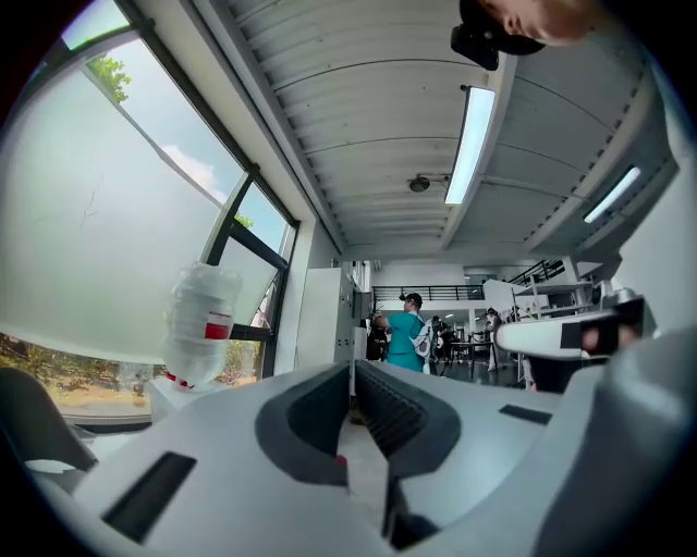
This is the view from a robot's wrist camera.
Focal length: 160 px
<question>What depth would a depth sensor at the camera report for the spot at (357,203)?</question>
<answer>2.17 m from the camera.</answer>
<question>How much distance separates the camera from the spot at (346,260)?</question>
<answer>Somewhere near 3.13 m.</answer>
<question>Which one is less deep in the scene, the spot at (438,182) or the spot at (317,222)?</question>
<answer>I'd say the spot at (438,182).</answer>
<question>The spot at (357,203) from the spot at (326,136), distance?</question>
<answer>1.00 m</answer>
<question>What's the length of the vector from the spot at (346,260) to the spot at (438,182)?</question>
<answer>Straight line: 2.01 m.</answer>
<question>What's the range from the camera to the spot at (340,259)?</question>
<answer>Somewhere near 3.10 m.</answer>
